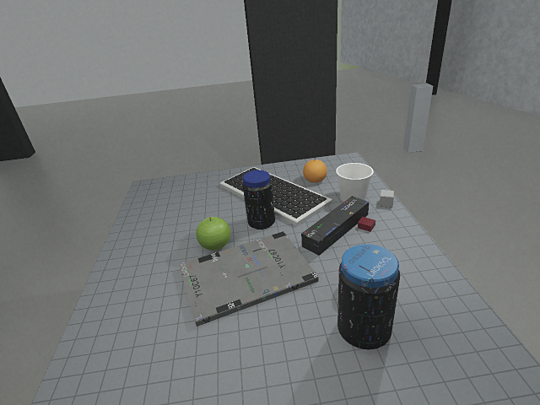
Prompt: What's the depth of the box at x=334, y=225 in this frame, in inches? Round it.
Response: 29

Prompt: What's the depth of pixel x=296, y=148 in this frame, in inches? Round it.
Response: 78

Prompt: What's the depth of the cup at x=353, y=185 in this frame, in inches? Round it.
Response: 33

